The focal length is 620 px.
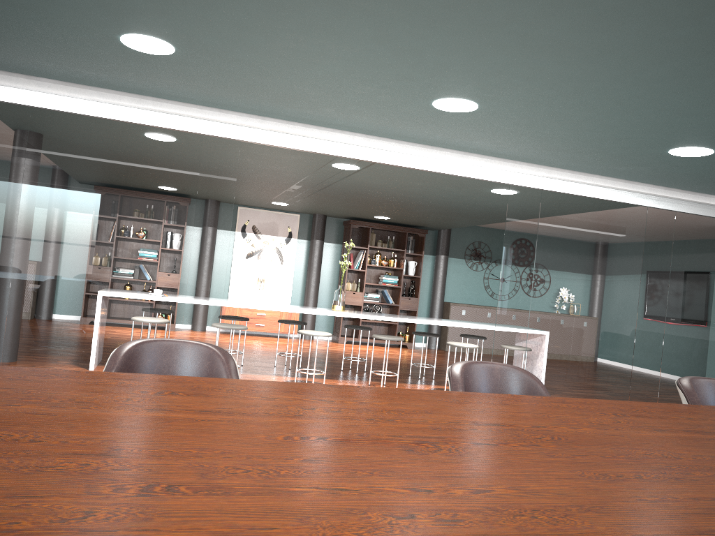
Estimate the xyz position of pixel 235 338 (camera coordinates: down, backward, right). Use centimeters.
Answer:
(103, -901, -177)

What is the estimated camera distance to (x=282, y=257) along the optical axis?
33.0ft

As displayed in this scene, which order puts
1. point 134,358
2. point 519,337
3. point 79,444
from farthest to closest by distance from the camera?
1. point 519,337
2. point 134,358
3. point 79,444

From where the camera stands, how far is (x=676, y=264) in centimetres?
512

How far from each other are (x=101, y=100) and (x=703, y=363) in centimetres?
504

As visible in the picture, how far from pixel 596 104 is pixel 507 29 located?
987 mm

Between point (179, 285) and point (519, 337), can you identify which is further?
point (519, 337)

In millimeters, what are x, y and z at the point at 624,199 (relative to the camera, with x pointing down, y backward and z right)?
(-550, -4949, 2135)

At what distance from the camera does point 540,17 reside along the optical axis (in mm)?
2199

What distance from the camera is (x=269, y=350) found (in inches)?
318

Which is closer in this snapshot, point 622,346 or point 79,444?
point 79,444

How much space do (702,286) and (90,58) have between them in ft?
16.0

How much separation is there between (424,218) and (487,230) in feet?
8.09

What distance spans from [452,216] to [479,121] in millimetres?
4774

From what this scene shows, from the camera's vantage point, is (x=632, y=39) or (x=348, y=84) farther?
(x=348, y=84)

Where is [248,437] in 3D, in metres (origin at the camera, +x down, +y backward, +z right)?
(0.33, -1.20, -0.21)

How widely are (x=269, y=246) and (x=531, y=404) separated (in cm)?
834

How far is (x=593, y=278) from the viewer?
193 inches

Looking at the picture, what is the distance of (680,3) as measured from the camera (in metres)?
2.00

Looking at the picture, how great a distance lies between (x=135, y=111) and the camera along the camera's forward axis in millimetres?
3917

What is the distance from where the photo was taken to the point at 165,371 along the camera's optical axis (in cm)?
211

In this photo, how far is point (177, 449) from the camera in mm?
1084

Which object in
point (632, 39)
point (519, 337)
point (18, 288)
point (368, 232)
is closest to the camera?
point (632, 39)
